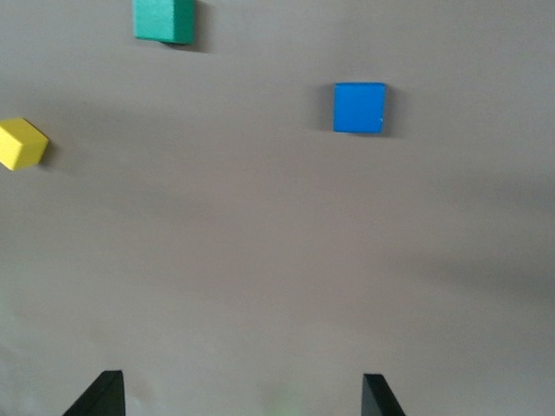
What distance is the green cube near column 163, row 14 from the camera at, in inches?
17.0 in from the camera.
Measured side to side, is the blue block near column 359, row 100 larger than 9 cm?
No
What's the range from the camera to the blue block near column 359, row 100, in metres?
Around 0.419 m.
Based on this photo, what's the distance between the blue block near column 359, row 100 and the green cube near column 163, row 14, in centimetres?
roughly 22.9 cm
